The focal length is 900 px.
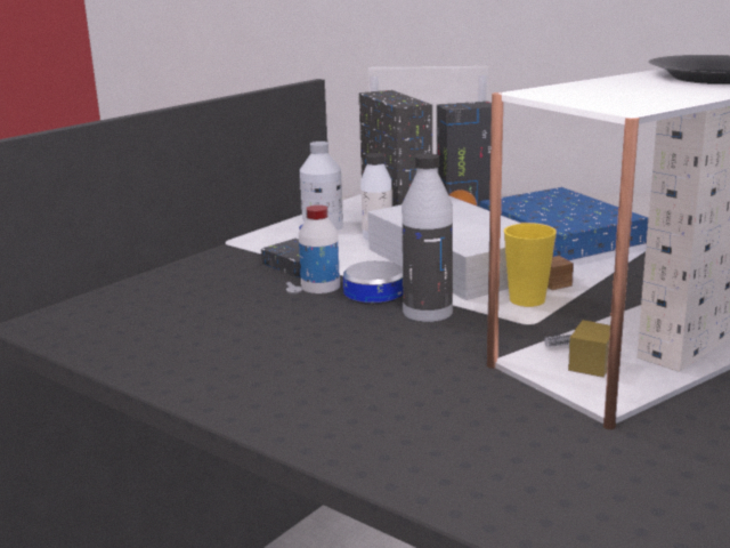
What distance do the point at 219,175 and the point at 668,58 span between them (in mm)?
933

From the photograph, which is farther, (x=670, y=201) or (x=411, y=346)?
(x=411, y=346)

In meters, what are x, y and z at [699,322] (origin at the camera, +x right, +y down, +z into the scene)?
(0.373, 0.054, 0.993)

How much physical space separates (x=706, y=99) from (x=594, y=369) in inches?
12.17

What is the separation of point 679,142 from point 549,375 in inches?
11.22

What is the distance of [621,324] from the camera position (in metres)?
0.853

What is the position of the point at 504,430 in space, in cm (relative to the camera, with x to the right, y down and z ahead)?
(14.0, 15.7, 89.8)

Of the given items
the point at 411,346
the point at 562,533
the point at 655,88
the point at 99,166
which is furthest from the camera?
the point at 99,166

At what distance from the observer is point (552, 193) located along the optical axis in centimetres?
154.6

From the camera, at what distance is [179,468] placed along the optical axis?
5.893 feet

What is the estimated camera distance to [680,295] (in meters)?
0.961

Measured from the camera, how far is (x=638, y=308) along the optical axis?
1.157 meters

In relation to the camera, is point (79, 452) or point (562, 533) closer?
point (562, 533)

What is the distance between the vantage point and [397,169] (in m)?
1.451

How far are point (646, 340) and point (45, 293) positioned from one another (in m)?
0.960

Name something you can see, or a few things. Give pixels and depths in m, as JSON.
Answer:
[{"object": "block", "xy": [560, 273], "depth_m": 1.239}, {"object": "plate", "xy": [718, 65], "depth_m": 1.024}, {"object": "cup", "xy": [528, 262], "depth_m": 1.162}, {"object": "can", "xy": [373, 282], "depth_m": 1.203}]

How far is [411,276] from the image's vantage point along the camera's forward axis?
114.7cm

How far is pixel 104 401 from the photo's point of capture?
103.8 centimetres
